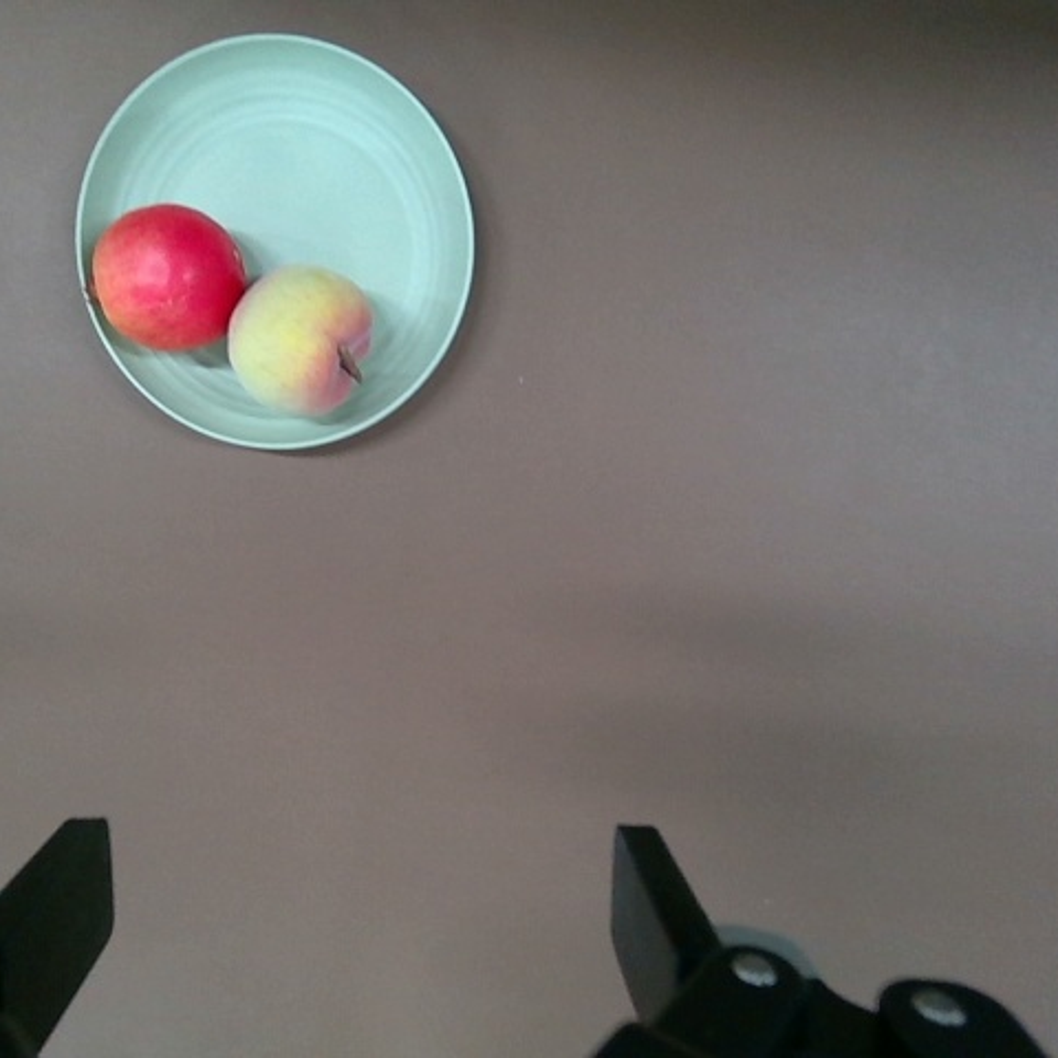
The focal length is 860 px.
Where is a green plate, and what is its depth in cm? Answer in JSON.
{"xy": [322, 157], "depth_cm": 49.2}
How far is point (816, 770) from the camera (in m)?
0.536
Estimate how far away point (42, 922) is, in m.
0.123
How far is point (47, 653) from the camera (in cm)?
54.5
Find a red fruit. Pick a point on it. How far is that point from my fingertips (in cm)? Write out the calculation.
Where the fingertips would meet: pixel (370, 843), depth ~ 16.4 cm
Red fruit: pixel (166, 276), depth ~ 44.0 cm
Ahead = object depth - fingertip depth = 44.0 - 16.4 = 27.6 cm
Right of the fingertips ~ -12.4 cm
Down from the fingertips ~ -19.2 cm
Straight-line distance = sqrt(ahead**2 + right**2 + down**2) = sqrt(27.6**2 + (-12.4)**2 + (-19.2)**2) = 35.8 cm
